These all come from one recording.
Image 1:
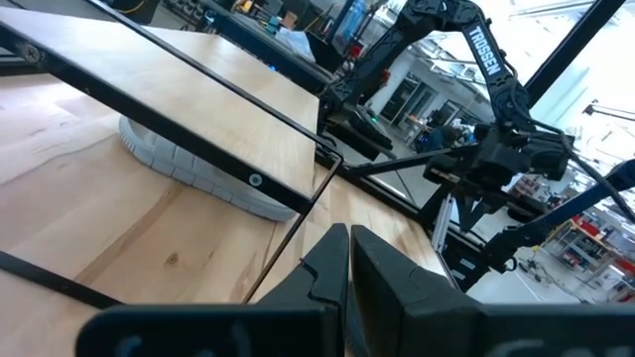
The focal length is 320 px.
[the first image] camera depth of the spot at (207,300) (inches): 9.3
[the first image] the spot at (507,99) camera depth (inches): 20.4
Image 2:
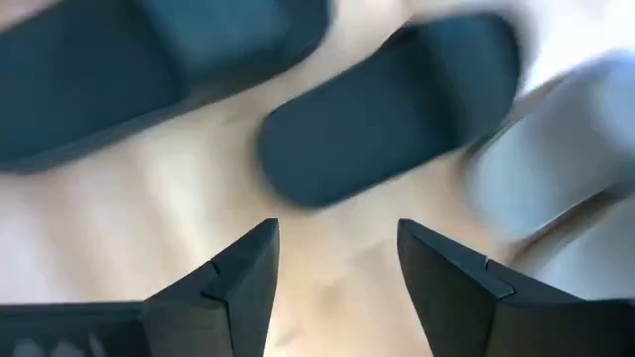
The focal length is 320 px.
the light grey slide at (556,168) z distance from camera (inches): 9.9
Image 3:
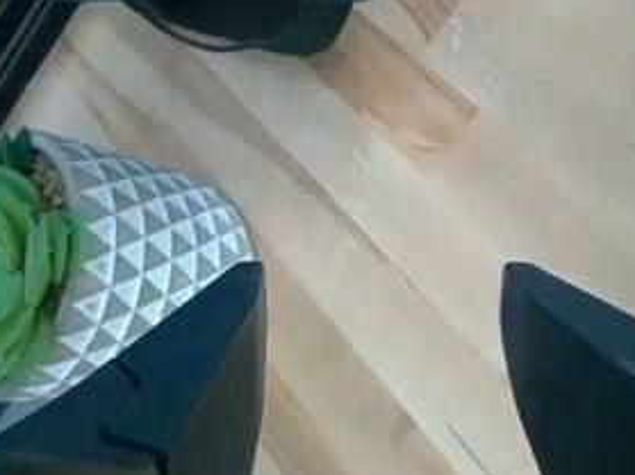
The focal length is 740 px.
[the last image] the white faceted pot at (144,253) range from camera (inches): 14.0
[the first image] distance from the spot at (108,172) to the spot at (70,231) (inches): 2.9
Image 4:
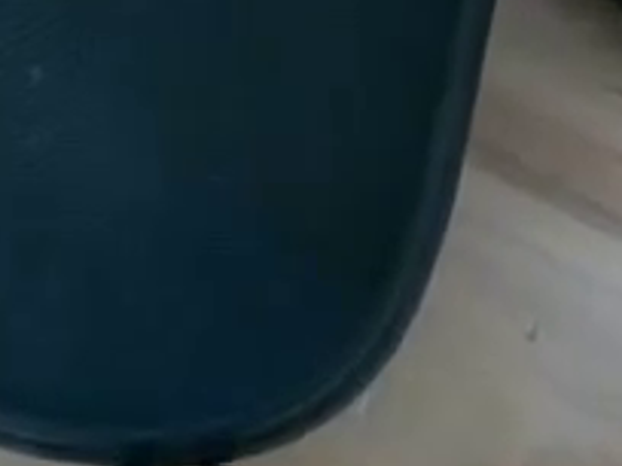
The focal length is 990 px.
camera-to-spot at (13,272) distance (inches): 4.7
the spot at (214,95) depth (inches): 4.8
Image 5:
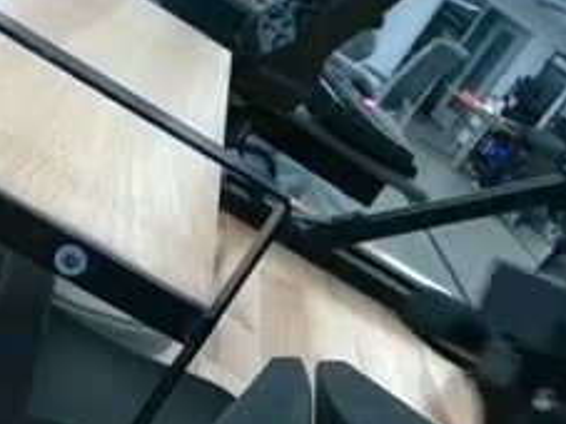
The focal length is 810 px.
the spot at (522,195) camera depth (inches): 26.9
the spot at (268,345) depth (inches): 18.7
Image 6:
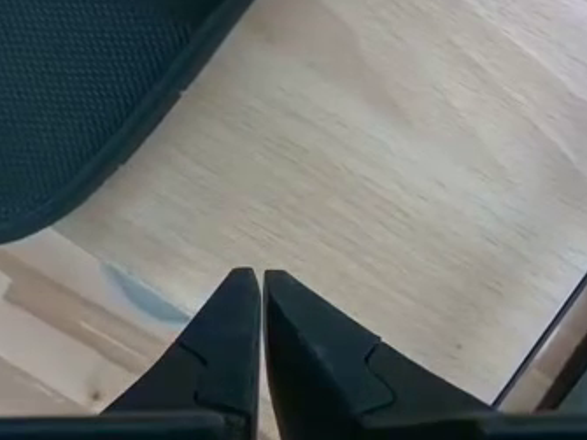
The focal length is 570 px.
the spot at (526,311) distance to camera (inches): 6.7
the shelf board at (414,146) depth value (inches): 6.4
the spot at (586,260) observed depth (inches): 6.6
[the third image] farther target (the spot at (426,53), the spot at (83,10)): spot at (83,10)
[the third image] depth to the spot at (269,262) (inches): 16.8
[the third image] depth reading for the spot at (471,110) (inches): 14.5
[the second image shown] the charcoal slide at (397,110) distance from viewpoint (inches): 9.5
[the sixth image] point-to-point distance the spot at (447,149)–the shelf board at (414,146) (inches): 0.4
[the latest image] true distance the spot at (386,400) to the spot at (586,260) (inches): 5.0
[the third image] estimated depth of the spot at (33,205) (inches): 13.0
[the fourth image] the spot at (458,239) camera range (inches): 5.5
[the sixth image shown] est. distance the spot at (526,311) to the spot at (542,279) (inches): 0.4
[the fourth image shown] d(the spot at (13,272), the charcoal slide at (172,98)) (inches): 1.1
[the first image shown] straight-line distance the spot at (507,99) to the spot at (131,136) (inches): 21.3
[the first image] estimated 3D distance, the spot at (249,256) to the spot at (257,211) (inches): 2.8
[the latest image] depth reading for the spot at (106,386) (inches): 12.4
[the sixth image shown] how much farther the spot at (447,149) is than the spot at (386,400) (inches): 3.9
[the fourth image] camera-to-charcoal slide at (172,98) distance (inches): 4.8
